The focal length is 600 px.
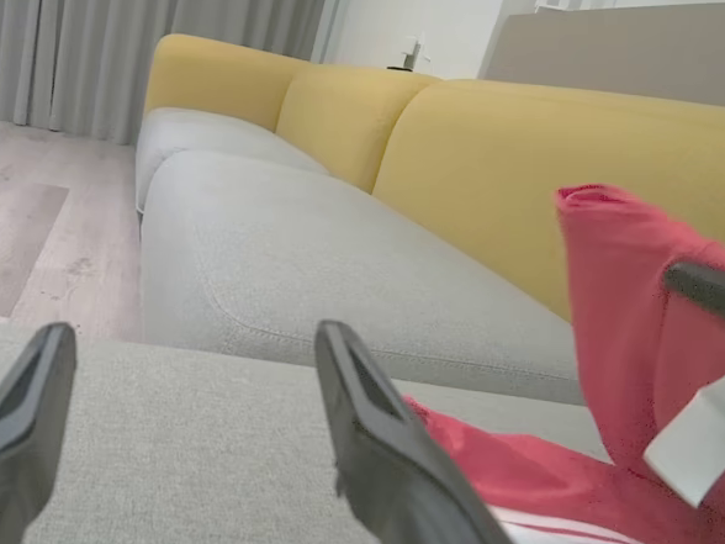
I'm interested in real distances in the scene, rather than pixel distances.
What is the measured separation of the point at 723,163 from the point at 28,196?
187.8 centimetres

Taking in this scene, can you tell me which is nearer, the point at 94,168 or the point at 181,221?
the point at 181,221

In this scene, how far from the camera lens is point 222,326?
0.621 m

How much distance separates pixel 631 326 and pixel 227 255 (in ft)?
1.816

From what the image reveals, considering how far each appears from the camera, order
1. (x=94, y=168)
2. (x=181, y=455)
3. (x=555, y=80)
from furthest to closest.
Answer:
(x=94, y=168) > (x=555, y=80) > (x=181, y=455)

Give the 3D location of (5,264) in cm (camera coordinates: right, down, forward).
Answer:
(-85.6, -2.3, 131.1)

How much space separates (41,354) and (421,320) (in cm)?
65.1

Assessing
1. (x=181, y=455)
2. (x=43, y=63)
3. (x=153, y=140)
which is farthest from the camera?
(x=43, y=63)

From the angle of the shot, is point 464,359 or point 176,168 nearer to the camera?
point 464,359

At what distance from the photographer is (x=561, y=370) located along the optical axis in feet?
2.468

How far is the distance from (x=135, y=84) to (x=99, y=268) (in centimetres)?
224.0

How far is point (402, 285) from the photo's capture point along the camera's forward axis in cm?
79.1

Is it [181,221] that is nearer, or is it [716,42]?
[181,221]

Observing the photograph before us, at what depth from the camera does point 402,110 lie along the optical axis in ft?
5.759

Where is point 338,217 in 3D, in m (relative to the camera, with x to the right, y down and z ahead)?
(-0.044, -0.095, 1.080)

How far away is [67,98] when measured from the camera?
10.546 feet

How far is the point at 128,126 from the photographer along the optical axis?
339.2 cm

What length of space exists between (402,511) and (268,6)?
12.495 feet

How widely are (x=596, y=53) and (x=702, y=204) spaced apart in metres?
0.824

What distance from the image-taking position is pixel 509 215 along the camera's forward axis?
1.196m

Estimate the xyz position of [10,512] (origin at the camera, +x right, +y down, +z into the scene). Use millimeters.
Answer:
(-41, 29, 63)

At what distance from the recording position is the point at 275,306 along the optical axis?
2.131ft

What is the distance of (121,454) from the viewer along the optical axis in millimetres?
282
